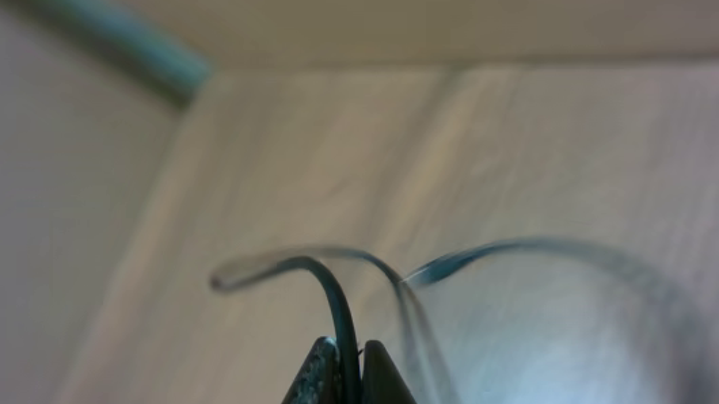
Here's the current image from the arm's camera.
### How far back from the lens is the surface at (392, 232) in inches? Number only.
12.9

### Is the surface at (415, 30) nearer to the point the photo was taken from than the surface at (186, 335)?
yep

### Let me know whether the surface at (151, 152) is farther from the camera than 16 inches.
yep

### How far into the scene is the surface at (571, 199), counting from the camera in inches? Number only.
10.2

